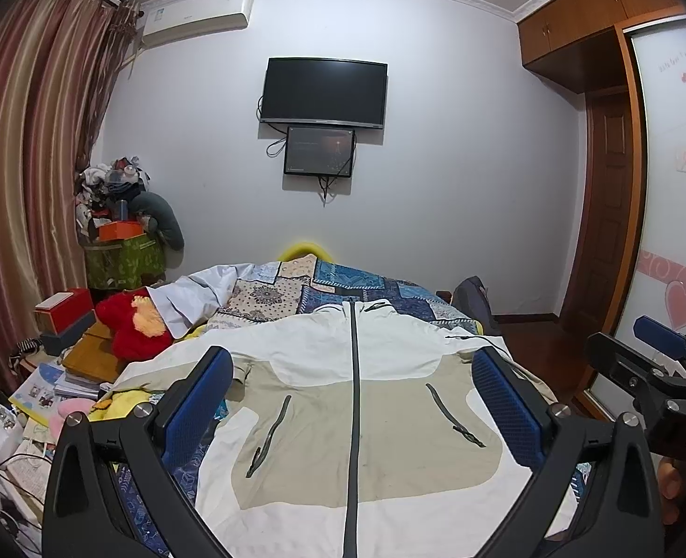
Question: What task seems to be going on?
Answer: A gripper seems to be about to handle or fold a jacket that is spread out flat.

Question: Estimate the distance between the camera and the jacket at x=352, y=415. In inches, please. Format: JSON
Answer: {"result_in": 17.6}

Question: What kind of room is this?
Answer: It looks like a cluttered bedroom with pale walls.

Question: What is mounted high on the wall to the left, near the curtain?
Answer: A white air conditioner

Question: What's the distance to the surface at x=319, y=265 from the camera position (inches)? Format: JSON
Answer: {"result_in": 41.2}

